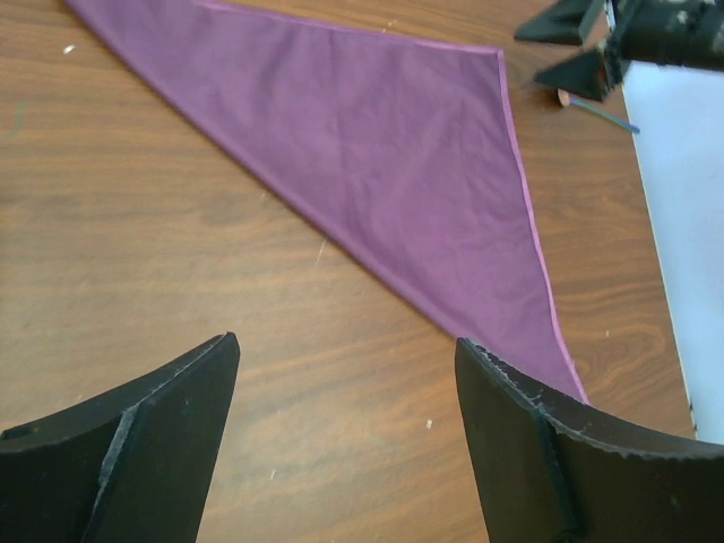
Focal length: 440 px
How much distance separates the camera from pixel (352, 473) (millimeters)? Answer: Looks like 373 mm.
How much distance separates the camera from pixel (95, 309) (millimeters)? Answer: Looks like 307 mm.
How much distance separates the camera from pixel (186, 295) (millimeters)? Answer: Looks like 335 mm.
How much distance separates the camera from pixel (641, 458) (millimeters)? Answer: Looks like 50 mm.
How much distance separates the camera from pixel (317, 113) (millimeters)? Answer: Looks like 414 mm.
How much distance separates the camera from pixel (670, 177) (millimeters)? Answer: Looks like 659 mm.
